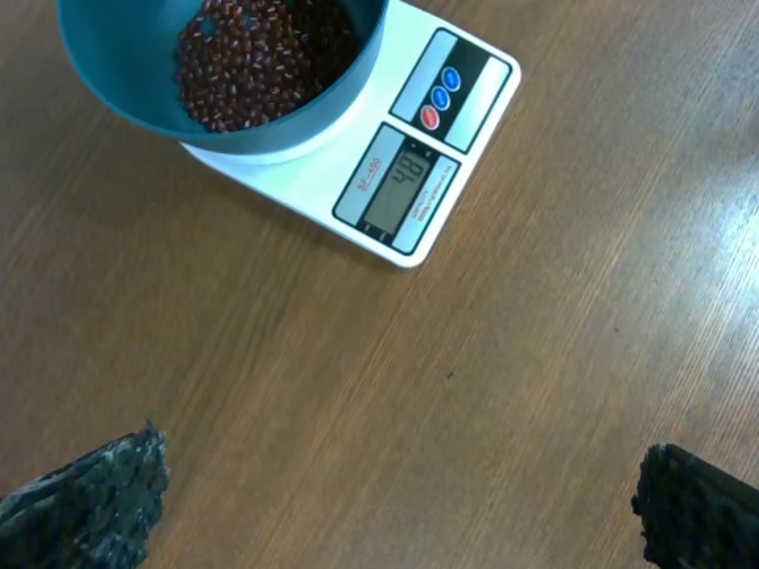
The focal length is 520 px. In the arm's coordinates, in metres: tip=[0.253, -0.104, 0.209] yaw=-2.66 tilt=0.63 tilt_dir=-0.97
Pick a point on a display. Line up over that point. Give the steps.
Display: pixel (407, 174)
Where the gripper would land: (440, 403)
Error right in the picture ≈ -0.020 m
Error up in the picture ≈ 0.139 m
Picture right, in the arm's axes = (cos(yaw), sin(yaw)) = (cos(-2.66), sin(-2.66)) = (-0.886, -0.463)
Picture up, in the arm's axes = (-sin(yaw), cos(yaw)) = (0.463, -0.886)
Move = error right × picture right + error up × picture up = -0.020 × (-0.886, -0.463) + 0.139 × (0.463, -0.886) = (0.082, -0.114) m
Goal = tip + move = (0.253, -0.104) + (0.082, -0.114) = (0.335, -0.218) m
Length of the move = √(0.082² + (-0.114)²) = 0.140 m
Lined up before the move (within 0.02 m)? 0.140 ≥ 0.02, so no
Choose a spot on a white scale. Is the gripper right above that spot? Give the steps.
White scale: pixel (375, 182)
Where the gripper would land: (440, 403)
Error right in the picture ≈ -0.039 m
Error up in the picture ≈ 0.133 m
Picture right, in the arm's axes = (cos(yaw), sin(yaw)) = (cos(-2.66), sin(-2.66)) = (-0.886, -0.463)
Picture up, in the arm's axes = (-sin(yaw), cos(yaw)) = (0.463, -0.886)
Move = error right × picture right + error up × picture up = -0.039 × (-0.886, -0.463) + 0.133 × (0.463, -0.886) = (0.096, -0.100) m
Goal = tip + move = (0.253, -0.104) + (0.096, -0.100) = (0.349, -0.204) m
Length of the move = √(0.096² + (-0.100)²) = 0.139 m
Lined up (within 0.02 m)? 0.139 ≥ 0.02, so no
